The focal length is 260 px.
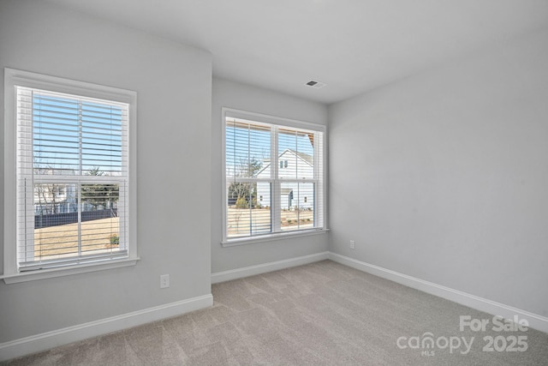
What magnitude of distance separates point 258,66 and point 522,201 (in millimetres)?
3001

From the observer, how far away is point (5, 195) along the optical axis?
73.4 inches

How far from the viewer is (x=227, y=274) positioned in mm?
3420

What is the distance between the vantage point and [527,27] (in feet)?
7.36

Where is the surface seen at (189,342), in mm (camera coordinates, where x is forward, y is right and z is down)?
(2096, -684, 1292)

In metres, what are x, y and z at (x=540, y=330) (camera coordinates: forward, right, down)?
(2.25, 2.32, 1.28)

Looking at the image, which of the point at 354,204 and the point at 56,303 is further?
the point at 354,204

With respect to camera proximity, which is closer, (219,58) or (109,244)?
(109,244)

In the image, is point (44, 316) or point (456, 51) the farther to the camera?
point (456, 51)

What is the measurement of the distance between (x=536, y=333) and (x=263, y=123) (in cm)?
358

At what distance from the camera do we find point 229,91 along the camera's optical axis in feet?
11.3

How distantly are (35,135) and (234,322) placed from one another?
225 cm

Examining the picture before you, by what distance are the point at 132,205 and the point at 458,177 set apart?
3339 mm

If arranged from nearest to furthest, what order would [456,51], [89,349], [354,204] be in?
1. [89,349]
2. [456,51]
3. [354,204]

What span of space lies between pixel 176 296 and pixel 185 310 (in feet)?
0.57

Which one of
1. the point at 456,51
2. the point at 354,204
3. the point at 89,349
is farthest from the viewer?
the point at 354,204

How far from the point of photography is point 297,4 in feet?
6.58

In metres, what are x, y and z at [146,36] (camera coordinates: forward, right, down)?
(2.39, -1.17, -1.35)

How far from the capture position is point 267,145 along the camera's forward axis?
3846 millimetres

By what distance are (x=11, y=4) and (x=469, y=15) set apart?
350 cm

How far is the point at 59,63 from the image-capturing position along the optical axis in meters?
2.05

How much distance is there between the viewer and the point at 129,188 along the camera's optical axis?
230cm

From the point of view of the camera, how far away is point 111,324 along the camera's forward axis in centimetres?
221
